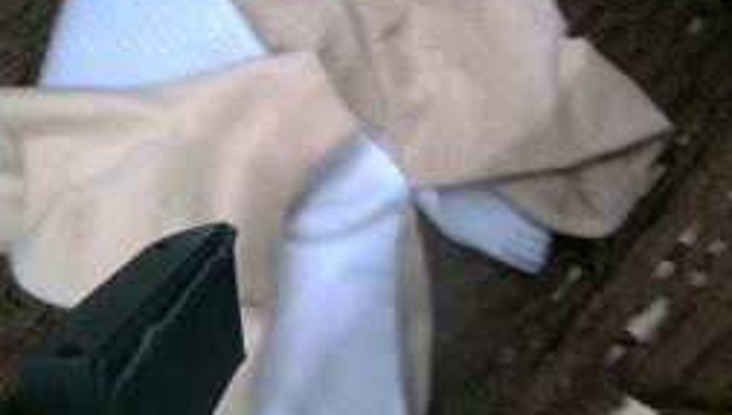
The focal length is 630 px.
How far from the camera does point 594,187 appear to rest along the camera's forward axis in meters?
0.20

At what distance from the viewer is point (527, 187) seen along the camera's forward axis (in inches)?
7.80

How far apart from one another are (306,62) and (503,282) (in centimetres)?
9.8

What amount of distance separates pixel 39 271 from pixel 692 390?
0.15 meters

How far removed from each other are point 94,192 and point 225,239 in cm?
8.2

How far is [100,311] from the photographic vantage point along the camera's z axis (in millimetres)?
72

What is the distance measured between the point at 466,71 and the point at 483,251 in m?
0.06

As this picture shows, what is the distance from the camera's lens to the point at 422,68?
0.20 meters

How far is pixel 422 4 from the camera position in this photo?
0.20m

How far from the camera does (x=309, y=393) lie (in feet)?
0.61

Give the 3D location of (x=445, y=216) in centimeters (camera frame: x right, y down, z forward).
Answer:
(2.6, 0.3, 20.3)

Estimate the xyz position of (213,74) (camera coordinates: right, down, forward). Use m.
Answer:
(-0.039, -0.035, 0.171)

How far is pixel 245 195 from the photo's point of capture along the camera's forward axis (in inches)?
6.74

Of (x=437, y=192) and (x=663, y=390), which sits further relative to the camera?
(x=437, y=192)

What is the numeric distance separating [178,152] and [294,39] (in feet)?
0.16

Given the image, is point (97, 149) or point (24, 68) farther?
point (24, 68)

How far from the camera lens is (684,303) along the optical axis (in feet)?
0.48

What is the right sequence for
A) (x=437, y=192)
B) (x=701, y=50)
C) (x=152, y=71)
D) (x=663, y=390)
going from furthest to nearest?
(x=701, y=50)
(x=437, y=192)
(x=152, y=71)
(x=663, y=390)

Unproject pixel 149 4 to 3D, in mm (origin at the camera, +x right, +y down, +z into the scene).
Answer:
(-58, -55, 178)

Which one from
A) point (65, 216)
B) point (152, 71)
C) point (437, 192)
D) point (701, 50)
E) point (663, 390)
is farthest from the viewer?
point (701, 50)

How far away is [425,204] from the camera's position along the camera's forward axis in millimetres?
204

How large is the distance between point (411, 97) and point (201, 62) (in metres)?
0.06

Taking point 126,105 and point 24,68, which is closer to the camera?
point 126,105
